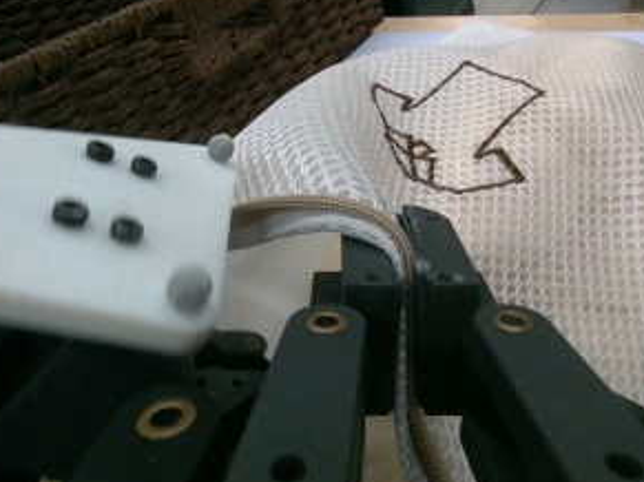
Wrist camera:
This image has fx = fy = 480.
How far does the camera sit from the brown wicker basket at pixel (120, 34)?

257 millimeters

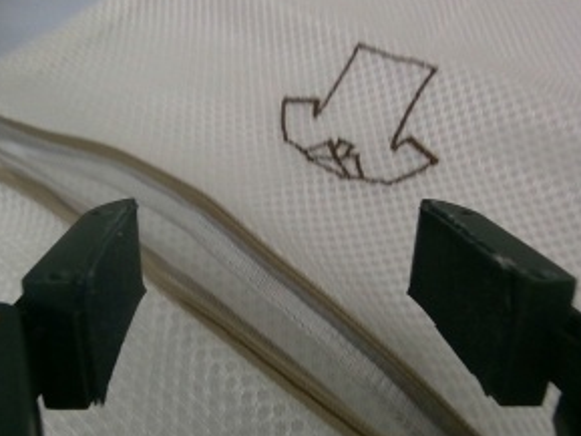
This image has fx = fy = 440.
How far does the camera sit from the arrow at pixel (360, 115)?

173 millimeters

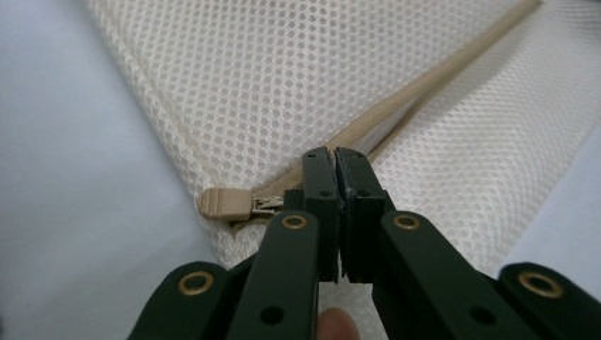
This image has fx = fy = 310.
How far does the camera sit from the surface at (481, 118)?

188 millimeters

